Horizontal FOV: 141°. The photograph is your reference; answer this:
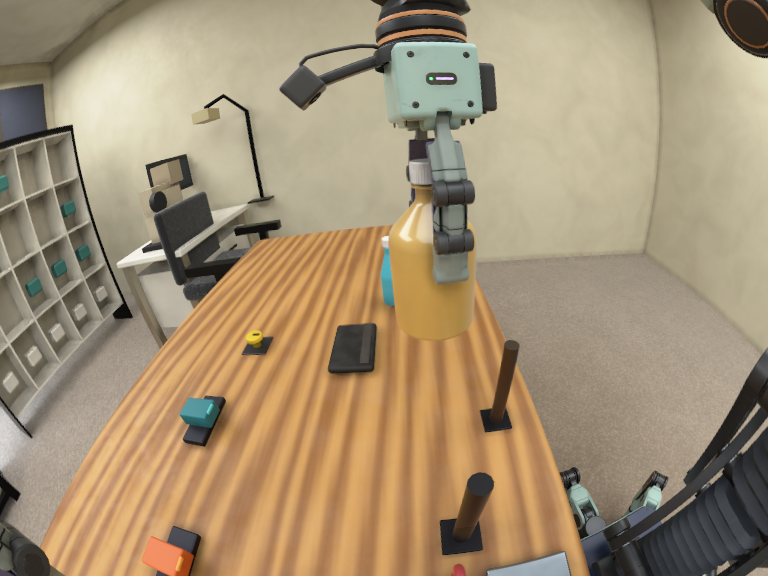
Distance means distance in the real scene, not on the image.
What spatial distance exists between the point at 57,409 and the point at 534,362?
3.181m

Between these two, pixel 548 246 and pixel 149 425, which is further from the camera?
pixel 548 246

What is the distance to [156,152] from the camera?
6.673 ft

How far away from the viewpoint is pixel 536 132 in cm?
196.2

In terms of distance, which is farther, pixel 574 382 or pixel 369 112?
pixel 369 112

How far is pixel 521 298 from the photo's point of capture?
197.7 cm

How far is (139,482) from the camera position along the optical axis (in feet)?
0.989

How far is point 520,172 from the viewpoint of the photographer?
83.76 inches

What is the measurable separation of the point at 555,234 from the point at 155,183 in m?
3.036

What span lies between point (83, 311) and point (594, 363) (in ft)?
11.995

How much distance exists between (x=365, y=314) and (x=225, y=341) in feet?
1.041

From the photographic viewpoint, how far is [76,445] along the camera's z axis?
3.315 ft

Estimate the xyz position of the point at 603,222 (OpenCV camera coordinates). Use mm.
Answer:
(1975, -589, 2274)

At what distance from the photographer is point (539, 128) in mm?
1944

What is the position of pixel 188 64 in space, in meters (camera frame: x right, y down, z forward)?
(-1.567, -1.791, 1.685)

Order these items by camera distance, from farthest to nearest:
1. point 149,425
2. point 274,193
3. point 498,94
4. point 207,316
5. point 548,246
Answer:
point 548,246 > point 274,193 > point 498,94 > point 207,316 > point 149,425

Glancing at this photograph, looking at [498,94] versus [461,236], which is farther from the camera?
[498,94]

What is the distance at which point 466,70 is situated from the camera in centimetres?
14.9

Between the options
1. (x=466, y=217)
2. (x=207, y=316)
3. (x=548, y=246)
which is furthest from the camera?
(x=548, y=246)

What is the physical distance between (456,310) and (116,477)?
566 millimetres

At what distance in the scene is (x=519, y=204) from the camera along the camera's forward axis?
225.4cm

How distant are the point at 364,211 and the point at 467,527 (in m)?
2.271

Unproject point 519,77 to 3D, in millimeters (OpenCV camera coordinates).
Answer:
(992, -1541, 1763)
